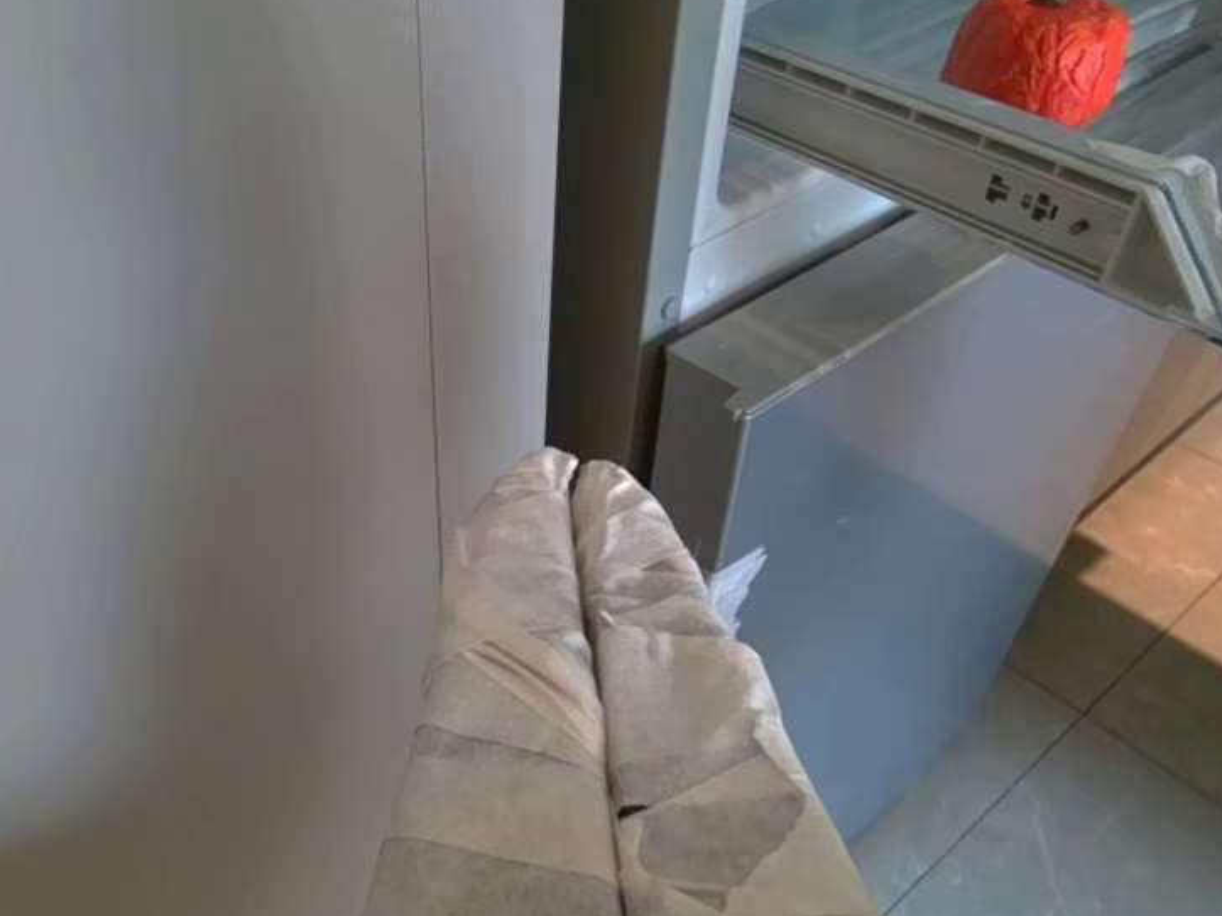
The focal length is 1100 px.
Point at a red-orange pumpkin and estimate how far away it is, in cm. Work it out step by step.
Position in the image: (1047, 34)
Edge pixels: (974, 4), (1126, 58)
Span in the image = √((1126 - 974)² + (58 - 4)²) = 161 px
Physical span ≈ 7.1 cm
Distance from the camera = focal length · physical span / span in the image = 1100 · 7.1 / 161 = 48.5 cm
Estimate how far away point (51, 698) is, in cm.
39.2
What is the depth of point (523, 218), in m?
0.424
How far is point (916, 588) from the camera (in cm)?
78.2
